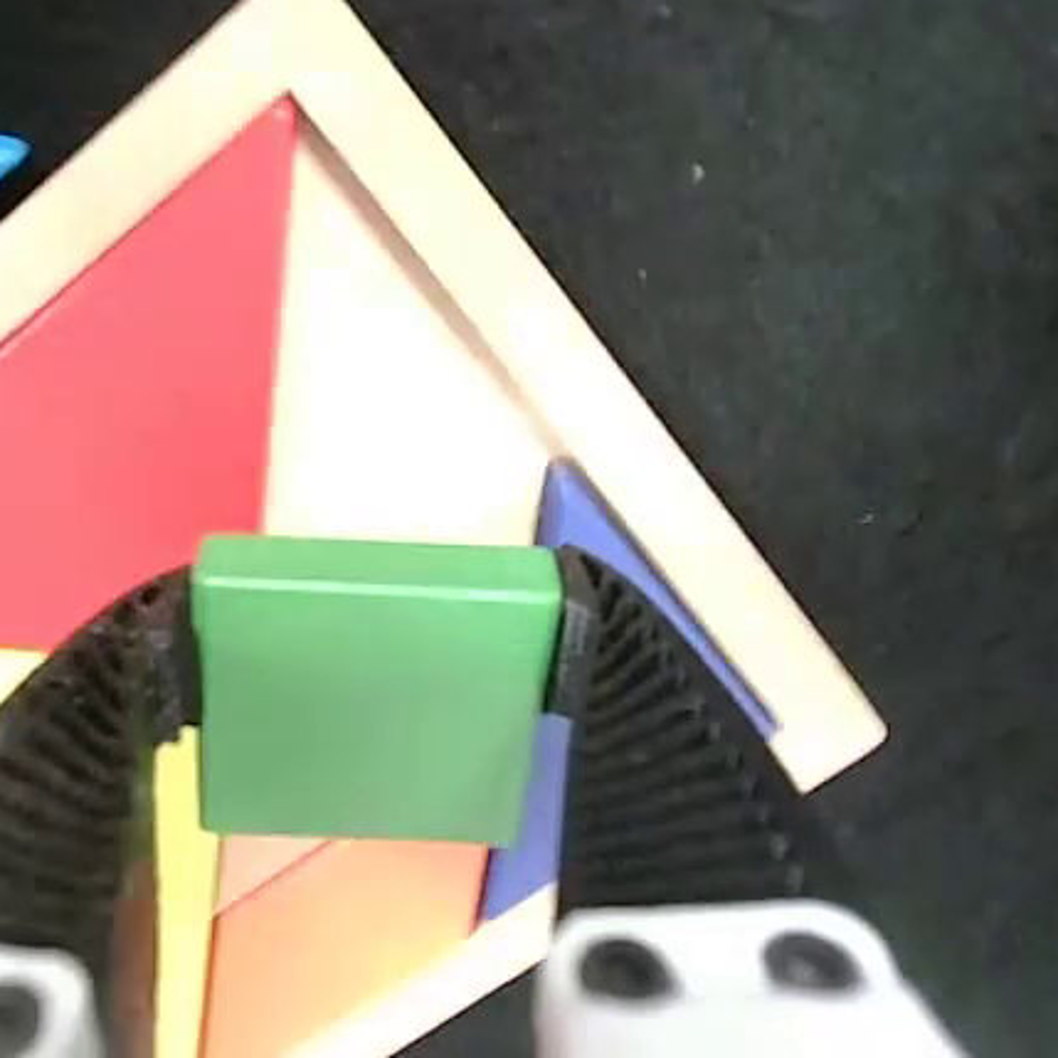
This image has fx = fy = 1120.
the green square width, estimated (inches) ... 1.5
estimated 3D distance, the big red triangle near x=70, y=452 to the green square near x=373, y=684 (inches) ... 1.8
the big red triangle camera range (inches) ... 5.4
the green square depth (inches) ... 4.8
